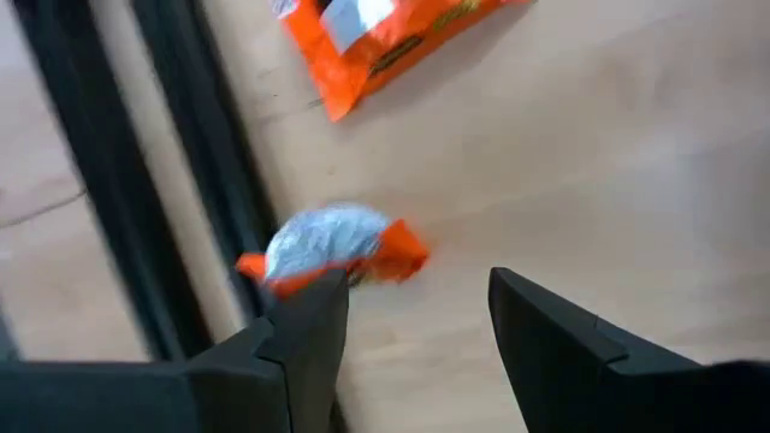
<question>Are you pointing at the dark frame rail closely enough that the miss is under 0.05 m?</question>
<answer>No.</answer>
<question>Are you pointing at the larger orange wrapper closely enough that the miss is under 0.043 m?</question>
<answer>No.</answer>
